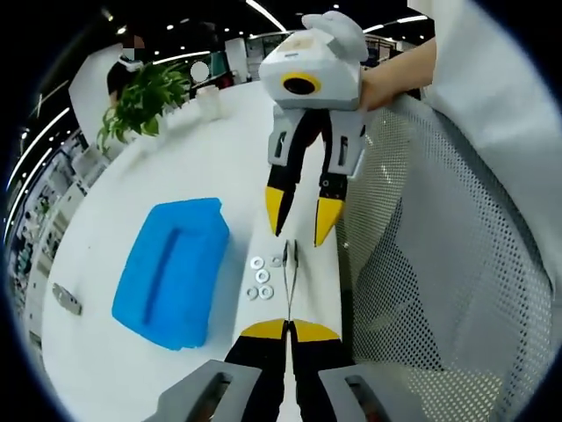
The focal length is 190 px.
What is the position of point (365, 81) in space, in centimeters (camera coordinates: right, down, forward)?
(7.2, -14.3, 12.5)

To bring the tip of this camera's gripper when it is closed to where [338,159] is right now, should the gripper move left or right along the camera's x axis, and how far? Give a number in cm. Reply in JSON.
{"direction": "right", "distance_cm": 3.6}

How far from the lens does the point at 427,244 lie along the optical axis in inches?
5.80

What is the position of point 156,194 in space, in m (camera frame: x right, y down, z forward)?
(-0.293, -0.076, 0.322)

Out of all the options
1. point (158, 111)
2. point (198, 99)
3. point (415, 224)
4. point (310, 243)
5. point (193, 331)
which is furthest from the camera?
point (198, 99)

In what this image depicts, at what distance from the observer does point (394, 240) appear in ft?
0.614

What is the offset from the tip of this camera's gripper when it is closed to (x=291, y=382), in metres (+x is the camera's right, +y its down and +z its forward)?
(-0.003, 0.083, 0.013)

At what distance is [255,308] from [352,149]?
0.576ft

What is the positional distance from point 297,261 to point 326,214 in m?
0.072

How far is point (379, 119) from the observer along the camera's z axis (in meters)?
0.210

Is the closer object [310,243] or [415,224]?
[415,224]

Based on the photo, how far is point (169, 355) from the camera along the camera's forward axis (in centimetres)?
14.3

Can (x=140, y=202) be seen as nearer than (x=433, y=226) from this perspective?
No

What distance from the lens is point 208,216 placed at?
219mm

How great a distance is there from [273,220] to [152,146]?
0.741 m

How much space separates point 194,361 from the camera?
0.464 ft

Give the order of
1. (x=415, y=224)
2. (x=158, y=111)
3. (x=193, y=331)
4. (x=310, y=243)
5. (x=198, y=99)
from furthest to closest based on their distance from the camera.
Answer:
(x=198, y=99)
(x=158, y=111)
(x=310, y=243)
(x=415, y=224)
(x=193, y=331)

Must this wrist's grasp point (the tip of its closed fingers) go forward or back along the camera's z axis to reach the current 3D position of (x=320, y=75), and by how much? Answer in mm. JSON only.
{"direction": "back", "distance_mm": 27}

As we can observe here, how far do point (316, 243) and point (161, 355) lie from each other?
0.746ft

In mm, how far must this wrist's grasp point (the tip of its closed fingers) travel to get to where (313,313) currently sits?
61

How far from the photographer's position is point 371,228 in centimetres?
21.8

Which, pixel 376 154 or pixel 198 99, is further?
pixel 198 99

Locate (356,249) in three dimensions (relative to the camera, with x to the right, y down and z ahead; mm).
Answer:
(84, 25, 227)

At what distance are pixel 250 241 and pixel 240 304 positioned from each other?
80 mm

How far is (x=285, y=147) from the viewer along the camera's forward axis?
16.0cm

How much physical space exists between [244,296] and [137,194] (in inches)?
15.88

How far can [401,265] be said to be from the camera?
0.169 m
